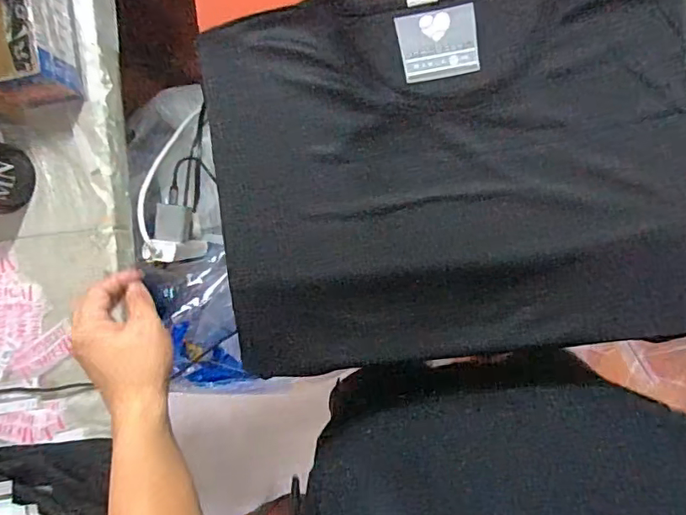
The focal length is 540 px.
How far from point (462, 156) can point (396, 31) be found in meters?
0.12

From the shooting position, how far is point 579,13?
1.396 feet

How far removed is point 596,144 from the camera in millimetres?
432

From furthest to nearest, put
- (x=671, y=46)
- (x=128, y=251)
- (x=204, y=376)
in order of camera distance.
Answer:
(x=204, y=376), (x=128, y=251), (x=671, y=46)

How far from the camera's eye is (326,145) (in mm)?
476

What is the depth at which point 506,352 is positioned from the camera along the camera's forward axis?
500 mm

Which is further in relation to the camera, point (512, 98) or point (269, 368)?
point (269, 368)

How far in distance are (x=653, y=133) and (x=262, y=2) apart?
0.34 meters

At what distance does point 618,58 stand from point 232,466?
1.28 metres

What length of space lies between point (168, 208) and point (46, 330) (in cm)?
20.8

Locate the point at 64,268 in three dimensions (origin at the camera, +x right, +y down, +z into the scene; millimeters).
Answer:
(-317, 14, 643)

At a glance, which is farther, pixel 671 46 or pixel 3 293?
pixel 3 293

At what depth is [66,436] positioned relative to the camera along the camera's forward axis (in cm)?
64.6

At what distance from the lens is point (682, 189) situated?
1.347ft

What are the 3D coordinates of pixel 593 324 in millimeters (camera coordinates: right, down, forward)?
(227, 60, 466)

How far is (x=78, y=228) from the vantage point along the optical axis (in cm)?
65.0

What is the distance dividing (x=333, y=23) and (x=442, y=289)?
10.06 inches

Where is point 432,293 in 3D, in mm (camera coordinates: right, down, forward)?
(87, 34, 507)

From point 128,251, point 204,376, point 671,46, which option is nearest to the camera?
point 671,46

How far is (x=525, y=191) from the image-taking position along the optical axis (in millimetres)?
463

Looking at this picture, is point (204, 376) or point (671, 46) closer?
point (671, 46)

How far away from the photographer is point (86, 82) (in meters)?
0.65

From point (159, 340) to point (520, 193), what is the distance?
13.17 inches
